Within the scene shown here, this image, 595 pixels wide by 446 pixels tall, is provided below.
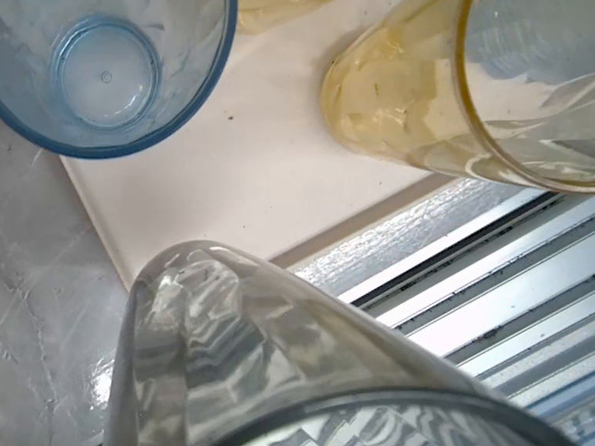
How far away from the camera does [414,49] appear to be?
203 mm

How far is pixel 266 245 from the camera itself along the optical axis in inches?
12.30

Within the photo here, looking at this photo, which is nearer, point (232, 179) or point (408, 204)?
point (232, 179)

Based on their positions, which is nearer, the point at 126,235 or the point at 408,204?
the point at 126,235

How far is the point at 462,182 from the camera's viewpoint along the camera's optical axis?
344 millimetres

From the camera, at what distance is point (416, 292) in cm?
35.0

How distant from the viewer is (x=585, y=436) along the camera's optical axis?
15.28 inches

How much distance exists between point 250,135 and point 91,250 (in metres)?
0.11

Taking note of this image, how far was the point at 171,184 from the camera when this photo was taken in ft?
0.96

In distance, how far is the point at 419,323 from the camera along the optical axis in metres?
0.35

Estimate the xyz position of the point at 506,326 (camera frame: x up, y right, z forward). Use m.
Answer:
(-0.057, 0.111, 0.367)

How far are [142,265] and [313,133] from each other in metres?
0.12

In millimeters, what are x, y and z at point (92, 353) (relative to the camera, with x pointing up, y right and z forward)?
(-73, -119, 291)

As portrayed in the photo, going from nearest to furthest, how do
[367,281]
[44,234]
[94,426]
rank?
1. [44,234]
2. [94,426]
3. [367,281]

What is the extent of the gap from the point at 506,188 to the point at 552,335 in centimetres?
8.7

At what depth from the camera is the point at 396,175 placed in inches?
13.06

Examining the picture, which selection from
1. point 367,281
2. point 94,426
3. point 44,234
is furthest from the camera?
point 367,281

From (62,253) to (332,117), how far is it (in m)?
0.16

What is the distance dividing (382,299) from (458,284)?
0.04m

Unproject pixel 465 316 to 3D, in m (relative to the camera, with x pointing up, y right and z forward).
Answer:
(-0.052, 0.089, 0.360)

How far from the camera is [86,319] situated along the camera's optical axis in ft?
0.94

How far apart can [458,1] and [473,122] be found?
0.109 ft
